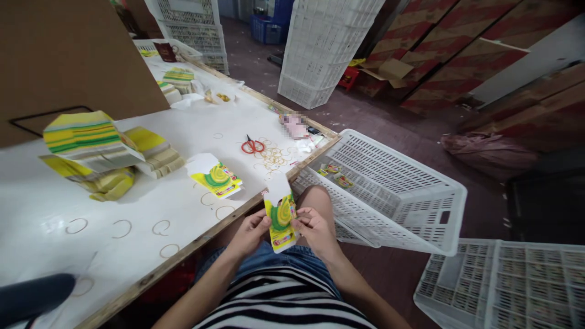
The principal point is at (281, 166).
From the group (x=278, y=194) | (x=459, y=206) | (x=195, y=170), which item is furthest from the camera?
(x=459, y=206)

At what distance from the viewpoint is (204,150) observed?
0.483 metres

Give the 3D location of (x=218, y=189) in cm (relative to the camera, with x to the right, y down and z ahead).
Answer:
(-14.7, 7.2, 34.3)

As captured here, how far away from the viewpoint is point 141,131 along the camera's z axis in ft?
1.374

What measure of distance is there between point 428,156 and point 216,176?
7.149ft

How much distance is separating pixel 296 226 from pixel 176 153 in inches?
15.77

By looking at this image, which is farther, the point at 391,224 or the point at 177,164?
the point at 391,224

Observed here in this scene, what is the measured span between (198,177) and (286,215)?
0.809ft

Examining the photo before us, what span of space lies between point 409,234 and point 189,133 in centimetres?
86.2

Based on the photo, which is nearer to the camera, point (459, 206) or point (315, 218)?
point (315, 218)

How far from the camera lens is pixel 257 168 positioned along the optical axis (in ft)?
1.543

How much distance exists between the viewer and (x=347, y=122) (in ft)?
5.695

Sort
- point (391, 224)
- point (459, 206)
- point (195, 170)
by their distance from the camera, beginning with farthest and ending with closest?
1. point (459, 206)
2. point (391, 224)
3. point (195, 170)

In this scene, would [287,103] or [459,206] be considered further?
[287,103]

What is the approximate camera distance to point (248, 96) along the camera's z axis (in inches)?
27.59

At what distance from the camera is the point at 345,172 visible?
923 millimetres

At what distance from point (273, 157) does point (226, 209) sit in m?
0.252

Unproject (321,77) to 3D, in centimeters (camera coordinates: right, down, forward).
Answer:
(39.2, -112.3, 139.8)

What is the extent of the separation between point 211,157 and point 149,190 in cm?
19.3

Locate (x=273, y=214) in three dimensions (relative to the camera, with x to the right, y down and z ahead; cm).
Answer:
(-1.4, 11.6, 27.1)

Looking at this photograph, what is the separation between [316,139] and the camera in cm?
59.2

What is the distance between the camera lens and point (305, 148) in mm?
533

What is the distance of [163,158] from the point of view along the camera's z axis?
388 millimetres
